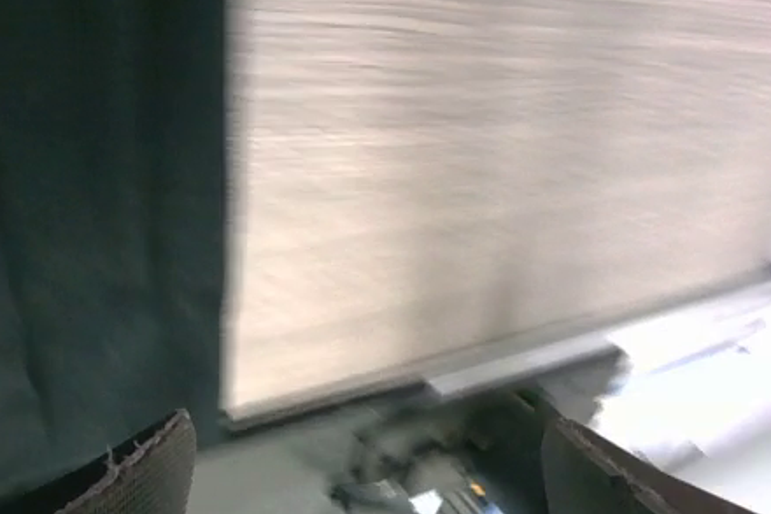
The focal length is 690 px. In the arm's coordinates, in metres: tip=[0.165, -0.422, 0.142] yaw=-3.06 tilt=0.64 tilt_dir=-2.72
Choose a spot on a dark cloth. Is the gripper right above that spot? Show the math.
Dark cloth: at (27, 171)
Going straight down, the gripper lands at: (171, 225)
Offset right in the image ≈ -0.037 m
Offset up in the image ≈ 0.028 m
Image right, in the arm's axes = (cos(yaw), sin(yaw)) = (cos(-3.06), sin(-3.06)) = (-0.997, -0.082)
Image up, in the arm's axes = (-sin(yaw), cos(yaw)) = (0.082, -0.997)
Move = offset right × image right + offset up × image up = -0.037 × (-0.997, -0.082) + 0.028 × (0.082, -0.997) = (0.039, -0.025) m
Goal = tip + move = (0.165, -0.422) + (0.039, -0.025) = (0.204, -0.447) m
Distance to move = √(0.039² + (-0.025)²) = 0.046 m
Lined up (within 0.02 m)? 0.046 ≥ 0.02, so no
